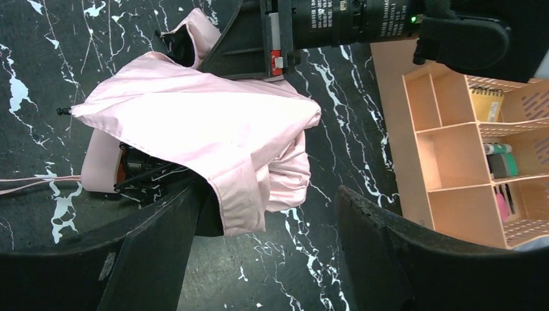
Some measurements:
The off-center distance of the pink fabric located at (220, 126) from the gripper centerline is 24 millimetres left.
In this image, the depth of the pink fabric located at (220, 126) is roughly 149 millimetres.
